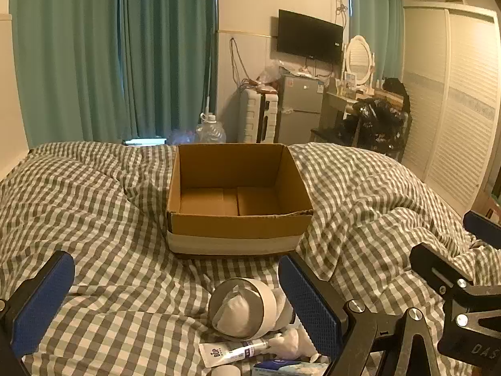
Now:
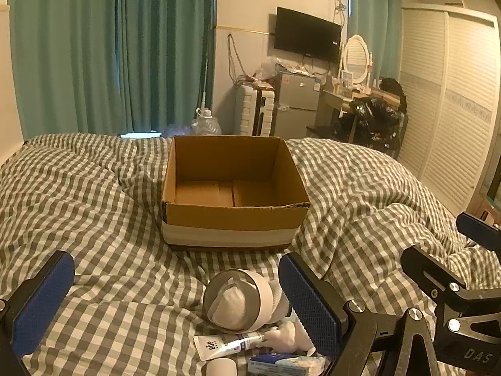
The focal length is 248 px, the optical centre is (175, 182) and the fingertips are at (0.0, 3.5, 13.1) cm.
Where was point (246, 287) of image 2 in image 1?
[250, 295]
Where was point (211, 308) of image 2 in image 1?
[215, 316]
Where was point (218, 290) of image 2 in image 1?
[223, 299]
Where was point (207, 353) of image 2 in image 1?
[212, 360]
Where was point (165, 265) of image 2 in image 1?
[171, 274]
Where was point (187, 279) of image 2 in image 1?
[192, 287]
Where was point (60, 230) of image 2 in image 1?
[67, 240]
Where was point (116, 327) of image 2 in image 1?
[123, 336]
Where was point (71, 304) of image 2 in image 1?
[79, 314]
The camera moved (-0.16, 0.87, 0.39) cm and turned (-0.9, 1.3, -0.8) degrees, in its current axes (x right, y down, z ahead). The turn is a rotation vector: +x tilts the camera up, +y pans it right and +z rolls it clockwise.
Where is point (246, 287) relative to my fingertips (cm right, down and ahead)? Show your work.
Match in image 1: (250, 295)
Lens distortion: too large to triangulate
Depth ~ 24.5 cm
Right of the camera ~ 7.7 cm
Down from the camera ~ 11.4 cm
Offset = (right, down, depth) - fingertips = (7.7, 11.4, 24.5) - (0.0, 3.5, 13.1) = (7.7, 7.9, 11.4) cm
Between the fingers? no
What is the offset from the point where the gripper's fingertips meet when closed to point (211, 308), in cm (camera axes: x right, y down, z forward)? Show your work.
Match in image 1: (215, 316)
Lens distortion: too large to triangulate
Depth ~ 25.3 cm
Right of the camera ~ 4.0 cm
Down from the camera ~ 14.3 cm
Offset = (right, down, depth) - fingertips = (4.0, 14.3, 25.3) - (0.0, 3.5, 13.1) = (4.0, 10.8, 12.2) cm
Between the fingers? no
